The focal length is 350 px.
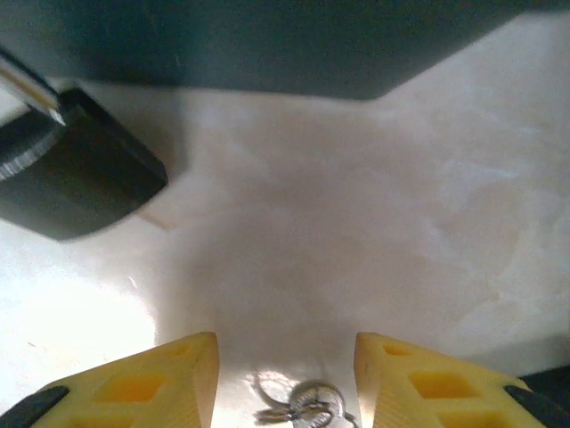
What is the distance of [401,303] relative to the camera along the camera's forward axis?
0.325ft

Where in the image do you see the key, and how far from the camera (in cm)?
(298,408), 10.2 cm

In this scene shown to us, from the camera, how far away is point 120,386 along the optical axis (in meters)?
0.070

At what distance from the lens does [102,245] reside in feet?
0.300

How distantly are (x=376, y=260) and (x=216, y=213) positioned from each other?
0.148 ft

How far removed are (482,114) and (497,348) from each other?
0.222 ft

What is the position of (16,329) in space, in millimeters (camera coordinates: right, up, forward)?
(-73, -30, 94)

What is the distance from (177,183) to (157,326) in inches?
1.57

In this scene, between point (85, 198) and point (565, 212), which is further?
point (565, 212)

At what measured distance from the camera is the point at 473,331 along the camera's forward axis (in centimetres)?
10.2

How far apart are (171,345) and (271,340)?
29mm

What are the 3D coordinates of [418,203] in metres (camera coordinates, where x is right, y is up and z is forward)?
(0.036, 0.004, 0.095)

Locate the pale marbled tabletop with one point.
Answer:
[356,223]

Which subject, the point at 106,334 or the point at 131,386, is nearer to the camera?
the point at 131,386

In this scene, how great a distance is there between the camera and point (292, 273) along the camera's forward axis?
0.096 m

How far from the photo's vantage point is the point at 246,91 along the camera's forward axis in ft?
0.286

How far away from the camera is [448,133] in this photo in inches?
3.63

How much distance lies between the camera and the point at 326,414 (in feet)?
0.338

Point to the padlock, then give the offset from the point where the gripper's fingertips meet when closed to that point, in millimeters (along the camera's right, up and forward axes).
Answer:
[76, 178], offset (-41, 43, -26)
